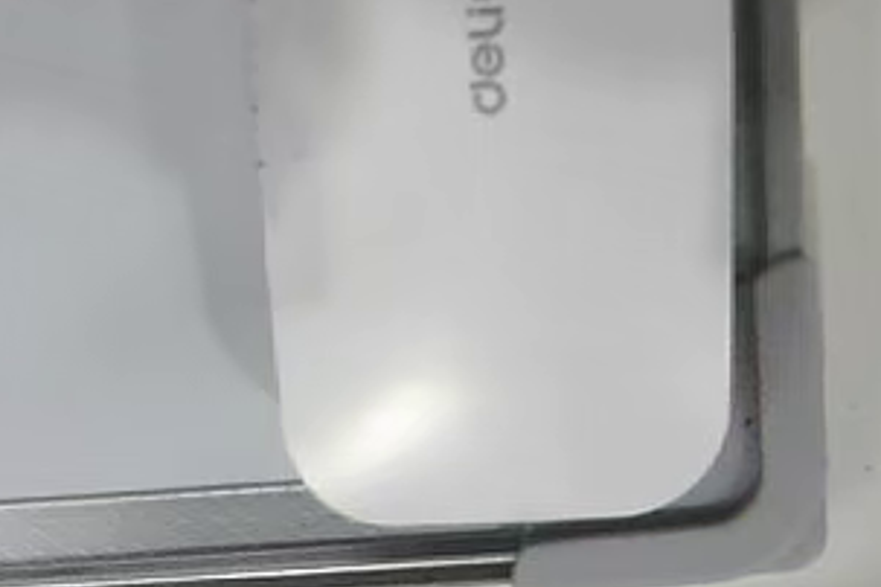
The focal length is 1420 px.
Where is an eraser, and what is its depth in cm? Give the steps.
Position in the image: (498, 167)
Opposite edges: (263, 186), (731, 181)
Apparent size = sqrt((731 - 263)**2 + (186 - 181)**2) = 468 px
Real size ~ 6.0 cm
Distance = focal length * real size / apparent size = 1420 * 6.0 / 468 = 18.2 cm
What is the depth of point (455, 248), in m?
0.185
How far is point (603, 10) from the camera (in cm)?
17.6
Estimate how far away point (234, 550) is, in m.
0.230
